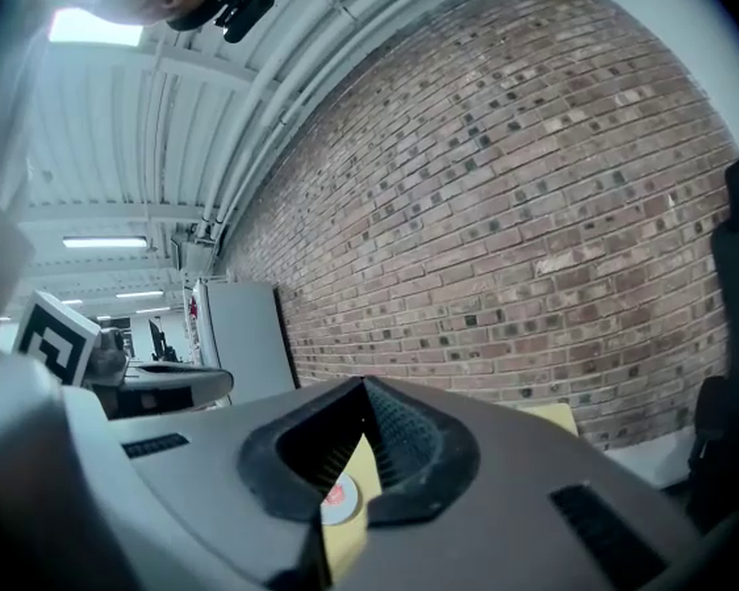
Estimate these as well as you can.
Query: the camera and pixel (279, 134) less than 2000 millimeters apart?
Result: Yep.
Query: Who's farther from the camera here, pixel (443, 273) or pixel (286, 365)? Use a full sentence.
Result: Between pixel (286, 365) and pixel (443, 273), the one that lies farther from the camera is pixel (286, 365).
Query: Compute the depth of pixel (493, 221) in camera coordinates. [mm] Use a full sentence.
Result: Along the camera's viewing axis, pixel (493, 221) is 569 millimeters out.
Query: Does pixel (284, 343) appear closer to the camera than pixel (395, 427) in this picture?
Result: Nope.
Query: Distance of pixel (466, 294) from the lens? [mm] Use a full sentence.
Result: Along the camera's viewing axis, pixel (466, 294) is 669 millimeters out.
